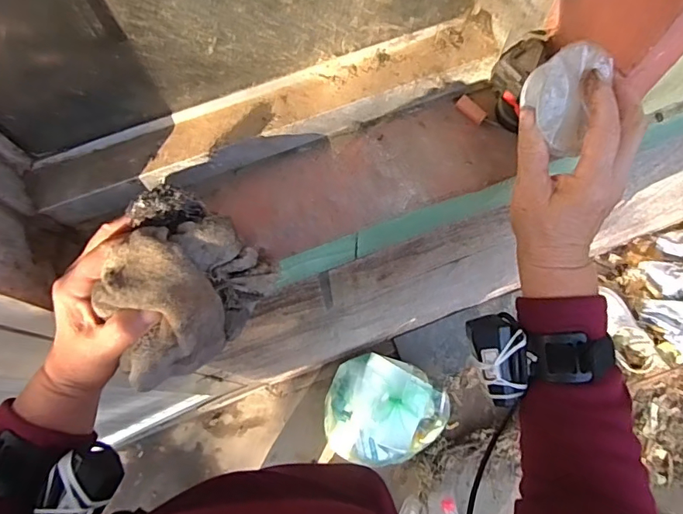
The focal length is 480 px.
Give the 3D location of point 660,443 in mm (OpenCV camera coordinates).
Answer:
(868, 508, 1329)

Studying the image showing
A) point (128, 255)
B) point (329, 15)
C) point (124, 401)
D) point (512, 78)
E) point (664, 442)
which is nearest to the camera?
point (128, 255)

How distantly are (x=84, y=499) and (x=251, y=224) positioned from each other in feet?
0.784

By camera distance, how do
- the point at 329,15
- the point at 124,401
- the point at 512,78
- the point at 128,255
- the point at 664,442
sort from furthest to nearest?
the point at 664,442 → the point at 124,401 → the point at 512,78 → the point at 329,15 → the point at 128,255

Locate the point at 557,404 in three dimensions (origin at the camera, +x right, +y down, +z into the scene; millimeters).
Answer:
(165, 113, 371)

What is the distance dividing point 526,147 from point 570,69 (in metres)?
0.058

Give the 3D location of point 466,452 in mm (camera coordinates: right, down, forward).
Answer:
(326, 509, 1267)

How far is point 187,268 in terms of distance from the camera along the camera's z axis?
318mm

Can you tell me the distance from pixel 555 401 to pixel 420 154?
231mm

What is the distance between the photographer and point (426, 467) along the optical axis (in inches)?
49.11

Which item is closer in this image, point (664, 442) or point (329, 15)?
point (329, 15)

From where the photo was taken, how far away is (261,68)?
0.375 metres

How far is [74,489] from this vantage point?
1.107 feet

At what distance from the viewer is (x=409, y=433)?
1.169 m

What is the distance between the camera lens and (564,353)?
14.22 inches

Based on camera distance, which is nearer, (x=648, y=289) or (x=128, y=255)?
(x=128, y=255)

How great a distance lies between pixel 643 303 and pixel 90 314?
1.452 metres

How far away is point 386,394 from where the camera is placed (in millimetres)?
1151

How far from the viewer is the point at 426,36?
411mm

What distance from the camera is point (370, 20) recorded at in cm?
37.2

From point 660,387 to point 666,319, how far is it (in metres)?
0.187

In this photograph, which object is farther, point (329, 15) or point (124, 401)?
point (124, 401)

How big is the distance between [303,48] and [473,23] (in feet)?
0.513
